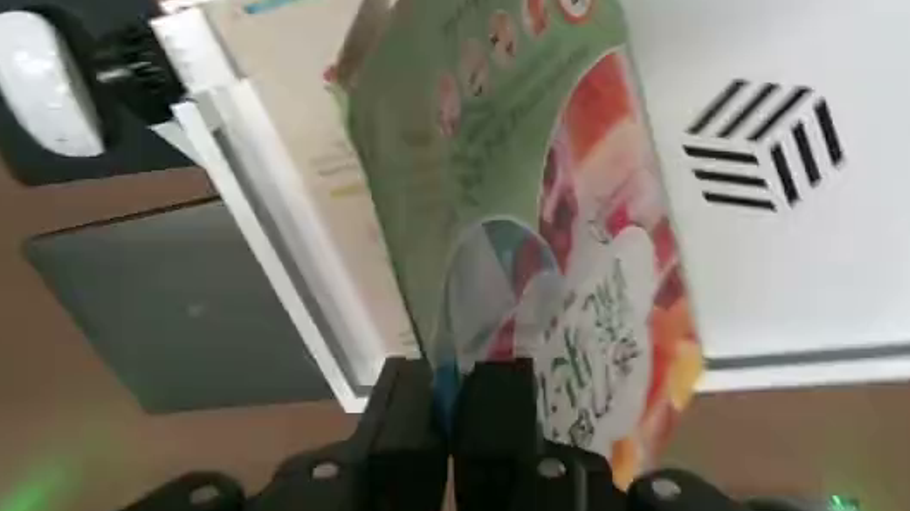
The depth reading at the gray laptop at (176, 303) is 569 mm.
